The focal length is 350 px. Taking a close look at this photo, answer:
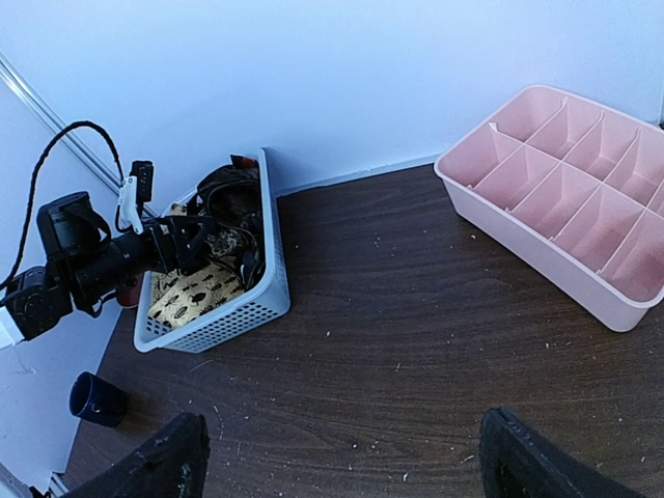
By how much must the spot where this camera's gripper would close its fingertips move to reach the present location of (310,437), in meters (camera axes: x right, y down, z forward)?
(-0.032, 0.166, 0.275)

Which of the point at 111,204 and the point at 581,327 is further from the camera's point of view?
the point at 111,204

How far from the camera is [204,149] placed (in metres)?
0.66

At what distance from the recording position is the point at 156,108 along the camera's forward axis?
593mm

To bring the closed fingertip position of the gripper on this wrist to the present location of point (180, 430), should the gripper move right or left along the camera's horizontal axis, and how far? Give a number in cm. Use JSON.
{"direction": "left", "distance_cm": 4.3}

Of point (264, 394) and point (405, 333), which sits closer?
point (405, 333)

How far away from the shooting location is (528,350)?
31.7 centimetres

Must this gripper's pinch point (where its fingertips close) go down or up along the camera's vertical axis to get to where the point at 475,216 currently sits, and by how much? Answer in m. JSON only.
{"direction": "up", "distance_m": 0.092}

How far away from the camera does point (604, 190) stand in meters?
0.31

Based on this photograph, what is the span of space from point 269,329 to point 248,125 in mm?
360

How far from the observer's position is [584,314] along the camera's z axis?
1.004ft

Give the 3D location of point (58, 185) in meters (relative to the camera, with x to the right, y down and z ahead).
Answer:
(-0.675, -0.148, 0.663)

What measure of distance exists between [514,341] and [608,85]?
412mm

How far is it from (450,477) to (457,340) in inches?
5.84

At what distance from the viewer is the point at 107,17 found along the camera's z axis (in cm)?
43.4

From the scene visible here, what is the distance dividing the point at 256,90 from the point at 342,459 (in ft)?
1.80

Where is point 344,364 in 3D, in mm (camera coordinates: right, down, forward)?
(10, 142, 409)

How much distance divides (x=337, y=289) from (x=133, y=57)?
1.797 ft

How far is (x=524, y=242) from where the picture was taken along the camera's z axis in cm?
33.5

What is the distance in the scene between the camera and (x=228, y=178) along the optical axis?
1.834 ft

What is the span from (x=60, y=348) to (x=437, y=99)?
0.92 metres

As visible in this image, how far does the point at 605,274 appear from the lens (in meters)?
0.27

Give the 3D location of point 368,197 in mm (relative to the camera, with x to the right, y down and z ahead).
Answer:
(52, -79, 569)

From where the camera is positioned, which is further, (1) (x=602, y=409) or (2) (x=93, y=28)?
(2) (x=93, y=28)

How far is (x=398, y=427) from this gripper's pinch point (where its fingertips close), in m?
0.28

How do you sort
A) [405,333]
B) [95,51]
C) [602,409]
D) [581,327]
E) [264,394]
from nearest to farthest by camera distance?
[602,409], [581,327], [405,333], [264,394], [95,51]

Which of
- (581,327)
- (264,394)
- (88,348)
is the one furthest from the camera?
(88,348)
